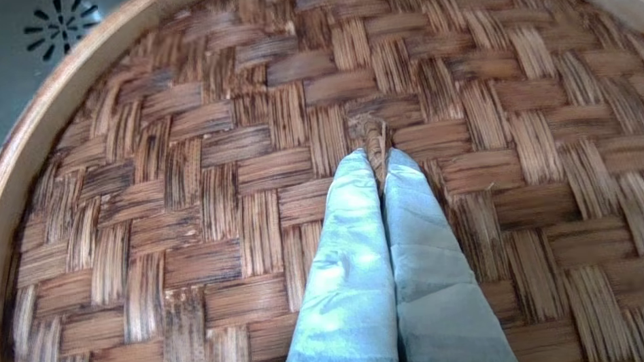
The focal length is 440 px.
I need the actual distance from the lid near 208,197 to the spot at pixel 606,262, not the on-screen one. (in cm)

13.5 centimetres

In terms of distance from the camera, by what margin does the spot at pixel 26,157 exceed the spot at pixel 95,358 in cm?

3.2 centimetres

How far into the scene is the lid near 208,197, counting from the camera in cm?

16.5 centimetres

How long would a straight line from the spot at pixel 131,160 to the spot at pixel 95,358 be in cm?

7.2 centimetres

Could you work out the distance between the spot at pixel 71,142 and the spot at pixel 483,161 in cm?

16.4 centimetres

